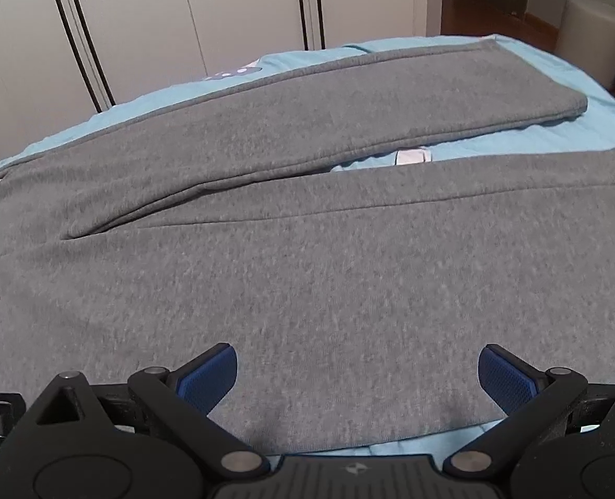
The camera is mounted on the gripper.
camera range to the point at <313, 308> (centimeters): 28.1
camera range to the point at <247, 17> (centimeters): 113.5
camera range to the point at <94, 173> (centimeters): 45.8
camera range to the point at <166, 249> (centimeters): 35.2
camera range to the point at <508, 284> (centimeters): 26.2
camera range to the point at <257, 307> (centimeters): 29.1
